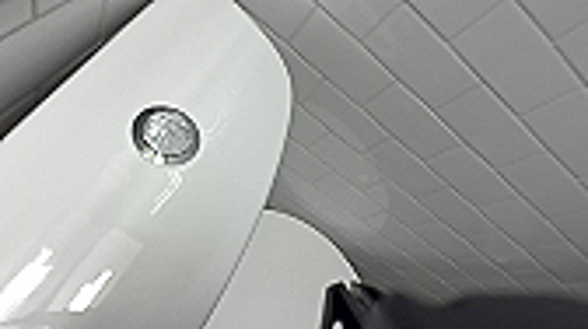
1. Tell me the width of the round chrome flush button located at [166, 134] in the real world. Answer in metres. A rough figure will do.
roughly 0.05 m
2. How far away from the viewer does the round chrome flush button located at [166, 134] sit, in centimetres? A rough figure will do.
roughly 28 cm
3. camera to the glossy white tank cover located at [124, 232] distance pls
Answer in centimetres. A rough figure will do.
roughly 23 cm
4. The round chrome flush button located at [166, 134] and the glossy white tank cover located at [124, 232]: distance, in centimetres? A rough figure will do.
roughly 9 cm
